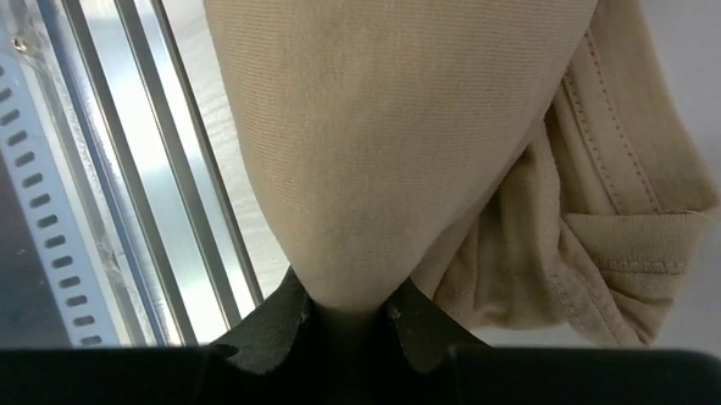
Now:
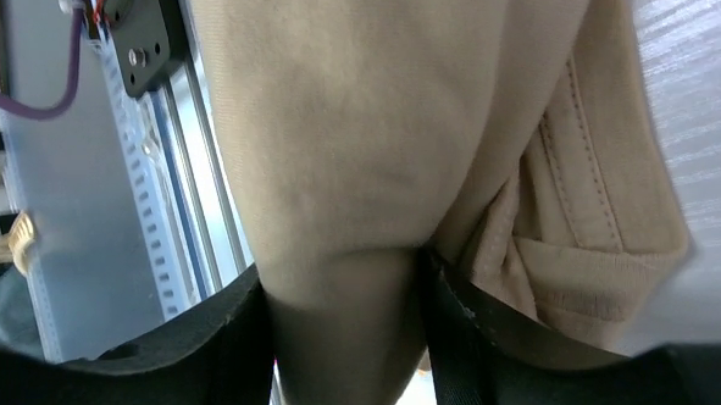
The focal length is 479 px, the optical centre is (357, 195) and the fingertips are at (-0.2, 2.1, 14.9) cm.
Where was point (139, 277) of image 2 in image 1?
[3, 229]
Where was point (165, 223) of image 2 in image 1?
[52, 149]
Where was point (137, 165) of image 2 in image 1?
out of view
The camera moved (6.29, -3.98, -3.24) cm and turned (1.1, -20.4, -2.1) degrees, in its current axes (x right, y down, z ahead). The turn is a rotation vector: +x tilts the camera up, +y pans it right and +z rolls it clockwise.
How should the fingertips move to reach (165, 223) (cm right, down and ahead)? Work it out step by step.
Match in image 1: (52, 149)
Lens distortion: small
Corrected for the turn = (52, 149) rotated by (-1.1, 20.4, 2.1) degrees = (256, 157)
Shift in x = 256 − 165 = 91 px
Pixels from centre = 256 − 357 = -101 px
Depth = (focal length × move right − pixels from centre × move ahead) ÷ shift = (479 × 6.29 − (-101) × (-3.24)) ÷ 91 = (3012.91 − 327.24) ÷ 91 = 2685.67 ÷ 91 = 29.5 cm
Right of the camera = (x − centre x) × depth ÷ focal length = (165 − 357) × 29.5 ÷ 479 = -11.8 cm
Down from the camera = (y − centre y) × depth ÷ focal length = (223 − 195) × 29.5 ÷ 479 = 1.7 cm
From the fingertips = (right, down, depth) − fingertips = (-11.8, 1.7, 29.5) − (-0.2, 2.1, 14.9) = (-11.6, -0.4, 14.6) cm
Would the fingertips close on that exact spot? no
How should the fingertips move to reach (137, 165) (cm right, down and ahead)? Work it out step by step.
Match in image 1: out of view, so can't triangulate
Depth by eye ≈ 31.7 cm
Right of the camera = (x − centre x) × depth ÷ focal length = (137 − 357) × 31.7 ÷ 479 = -14.6 cm
Down from the camera = (y − centre y) × depth ÷ focal length = (165 − 195) × 31.7 ÷ 479 = -2.0 cm
From the fingertips = (right, down, depth) − fingertips = (-14.6, -2.0, 31.7) − (-0.2, 2.1, 14.9) = (-14.4, -4.1, 16.8) cm
Would the fingertips close on that exact spot? no
